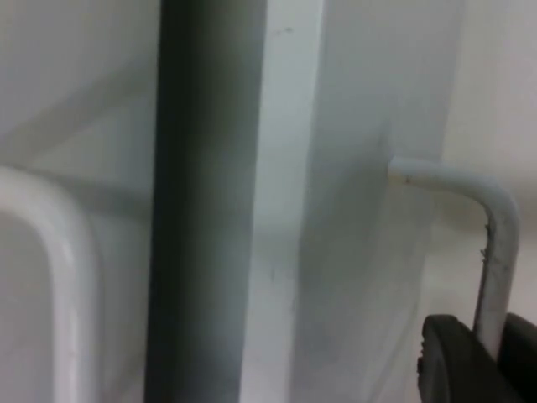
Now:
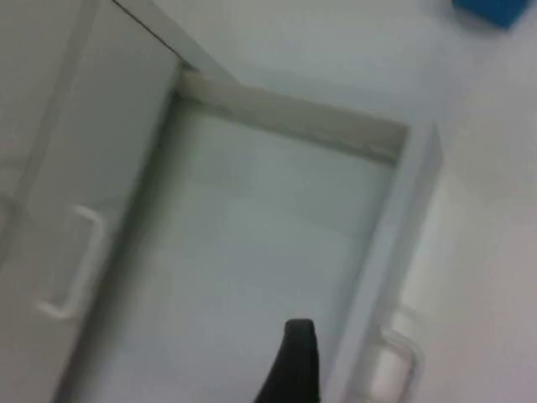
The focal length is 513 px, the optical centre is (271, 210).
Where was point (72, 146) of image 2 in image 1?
out of view
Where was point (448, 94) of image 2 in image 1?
out of view
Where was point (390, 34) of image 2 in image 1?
out of view
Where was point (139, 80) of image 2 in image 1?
out of view
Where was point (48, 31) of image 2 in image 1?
out of view
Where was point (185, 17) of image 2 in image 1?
out of view
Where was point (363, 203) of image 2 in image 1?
out of view
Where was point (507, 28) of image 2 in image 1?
out of view
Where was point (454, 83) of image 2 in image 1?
out of view
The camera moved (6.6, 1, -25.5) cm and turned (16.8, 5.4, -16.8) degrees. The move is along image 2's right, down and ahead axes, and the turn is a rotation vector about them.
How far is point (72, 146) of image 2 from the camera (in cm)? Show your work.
Same point in image 1: out of view, so can't triangulate
Estimated depth ≈ 32.3 cm
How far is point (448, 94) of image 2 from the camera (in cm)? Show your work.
Same point in image 1: out of view, so can't triangulate
Estimated depth ≈ 36.6 cm
